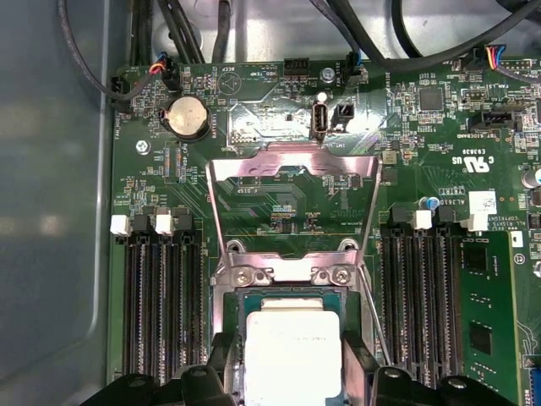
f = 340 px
- What depth would a depth sensor at the camera report for the cpu seen at (292,356)?
- Roughly 15.0 cm
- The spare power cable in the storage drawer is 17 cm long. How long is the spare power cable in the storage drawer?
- 17 cm
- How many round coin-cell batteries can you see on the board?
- One
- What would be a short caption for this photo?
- Open CPU socket on a green motherboard
- hey which is further back, the spot at (56,78) or the spot at (97,358)
- The spot at (97,358)
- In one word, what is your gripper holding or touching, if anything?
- Unclear
